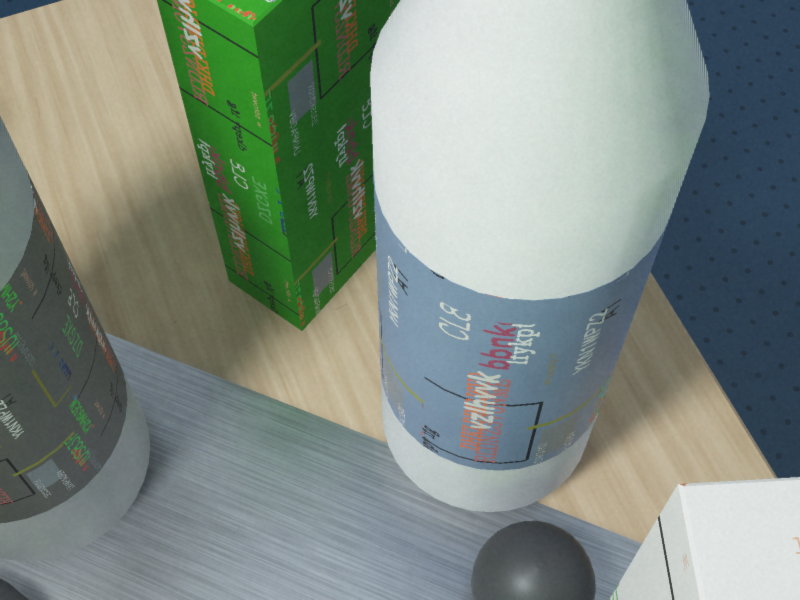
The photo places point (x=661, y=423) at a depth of 0.42 m.
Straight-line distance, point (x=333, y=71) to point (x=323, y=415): 0.14 m.
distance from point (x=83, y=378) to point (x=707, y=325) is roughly 0.88 m
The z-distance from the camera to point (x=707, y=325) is 1.12 m.
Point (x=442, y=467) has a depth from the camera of 0.37 m.
